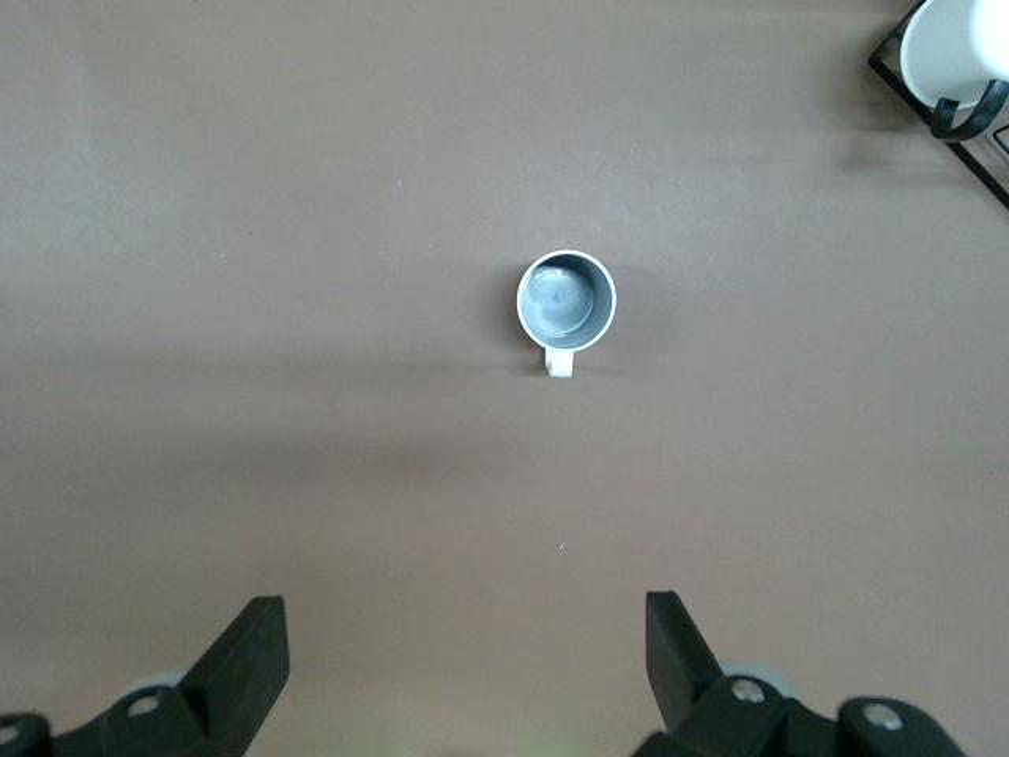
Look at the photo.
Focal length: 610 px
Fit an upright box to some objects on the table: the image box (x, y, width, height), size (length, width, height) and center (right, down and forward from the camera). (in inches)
- white mug: [517, 251, 99, 126]; [4.3, 3.5, 1.8]; [2.0, -2.6, 22.6] in

